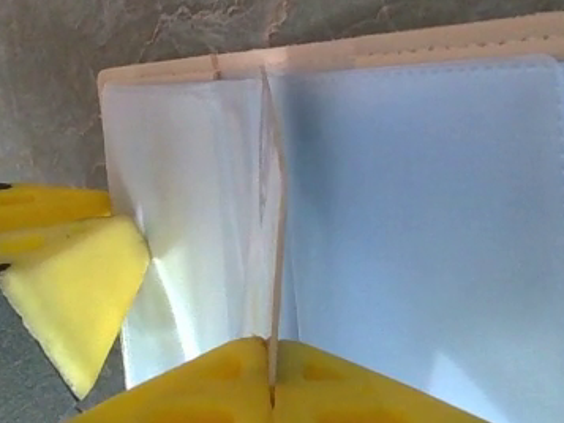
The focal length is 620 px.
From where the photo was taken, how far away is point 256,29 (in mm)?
126

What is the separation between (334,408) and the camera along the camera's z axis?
0.074 m

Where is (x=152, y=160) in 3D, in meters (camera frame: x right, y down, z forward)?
(-0.034, -0.013, 0.160)

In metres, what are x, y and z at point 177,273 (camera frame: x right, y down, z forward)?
(-0.027, 0.016, 0.160)

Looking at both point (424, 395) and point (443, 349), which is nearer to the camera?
point (424, 395)

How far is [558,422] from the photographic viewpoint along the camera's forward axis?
0.087 meters

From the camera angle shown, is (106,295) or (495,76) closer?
(495,76)

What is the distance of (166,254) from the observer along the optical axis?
0.162m

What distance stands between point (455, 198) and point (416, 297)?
0.019 metres

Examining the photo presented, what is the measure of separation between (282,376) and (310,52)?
0.199 feet

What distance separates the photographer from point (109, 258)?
0.149 metres

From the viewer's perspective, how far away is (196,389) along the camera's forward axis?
0.255 ft

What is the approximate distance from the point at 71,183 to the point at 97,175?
0.021 m

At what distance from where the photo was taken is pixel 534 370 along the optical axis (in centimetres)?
8.8

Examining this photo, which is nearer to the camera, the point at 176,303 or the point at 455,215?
the point at 455,215

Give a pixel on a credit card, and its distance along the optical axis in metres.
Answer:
(272,209), 0.126 metres

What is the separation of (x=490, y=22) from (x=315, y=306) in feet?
0.208

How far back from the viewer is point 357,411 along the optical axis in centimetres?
7.4
